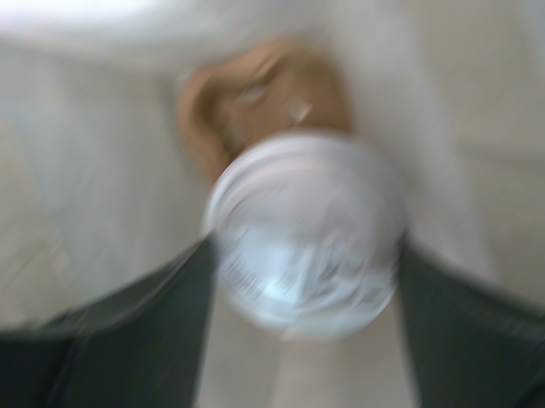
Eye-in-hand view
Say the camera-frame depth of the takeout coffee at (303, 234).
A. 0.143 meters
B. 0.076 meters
A.
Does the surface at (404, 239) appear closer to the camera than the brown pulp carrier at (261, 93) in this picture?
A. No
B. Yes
B.
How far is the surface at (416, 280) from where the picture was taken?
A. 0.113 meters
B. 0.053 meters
A.
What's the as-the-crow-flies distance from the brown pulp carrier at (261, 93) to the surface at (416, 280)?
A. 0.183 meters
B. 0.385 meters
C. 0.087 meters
A.
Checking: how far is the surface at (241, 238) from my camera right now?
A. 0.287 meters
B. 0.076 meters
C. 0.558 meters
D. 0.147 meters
D.
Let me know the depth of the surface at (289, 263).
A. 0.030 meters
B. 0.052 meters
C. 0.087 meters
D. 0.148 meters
D.
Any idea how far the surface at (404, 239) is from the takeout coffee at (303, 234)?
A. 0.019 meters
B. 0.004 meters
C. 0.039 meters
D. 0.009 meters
C.
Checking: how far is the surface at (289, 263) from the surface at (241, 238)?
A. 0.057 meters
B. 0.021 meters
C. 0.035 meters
B.
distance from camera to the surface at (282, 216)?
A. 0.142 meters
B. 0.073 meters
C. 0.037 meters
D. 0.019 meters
A.
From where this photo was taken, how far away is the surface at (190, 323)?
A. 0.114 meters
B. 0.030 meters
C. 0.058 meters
A.
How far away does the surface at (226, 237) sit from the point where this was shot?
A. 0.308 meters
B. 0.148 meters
B.
